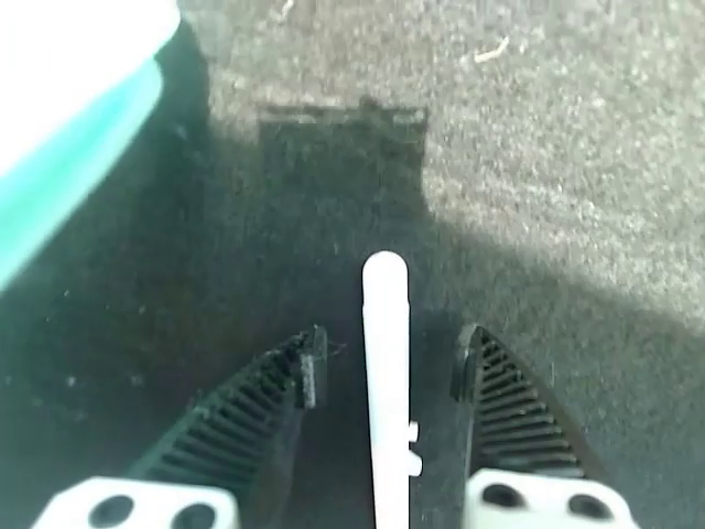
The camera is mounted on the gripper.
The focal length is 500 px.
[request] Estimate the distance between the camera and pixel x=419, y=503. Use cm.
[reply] I'd estimate 19.2 cm.
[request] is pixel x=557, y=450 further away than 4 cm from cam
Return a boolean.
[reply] True
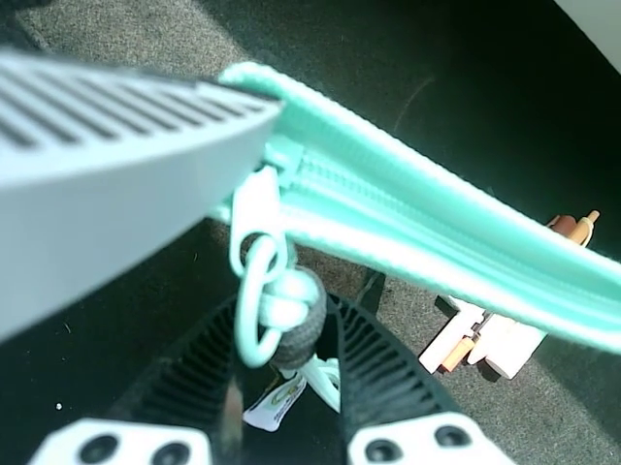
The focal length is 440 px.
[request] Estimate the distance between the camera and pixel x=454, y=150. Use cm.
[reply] I'd estimate 29.1 cm.
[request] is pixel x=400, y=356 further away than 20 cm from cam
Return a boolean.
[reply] False
